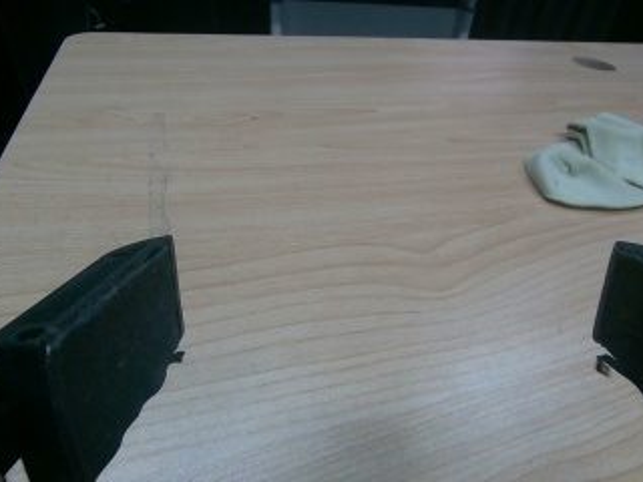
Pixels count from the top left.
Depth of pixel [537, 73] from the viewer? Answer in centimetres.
Close to 44.8 centimetres.
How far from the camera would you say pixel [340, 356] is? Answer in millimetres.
Its depth is about 159 millimetres.
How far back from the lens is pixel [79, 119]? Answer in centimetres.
Approximately 29.3 centimetres.
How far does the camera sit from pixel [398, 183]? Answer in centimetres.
Its depth is about 25.5 centimetres.
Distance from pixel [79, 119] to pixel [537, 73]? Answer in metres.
It comes to 0.428 metres.
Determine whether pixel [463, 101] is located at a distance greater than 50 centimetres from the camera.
No.
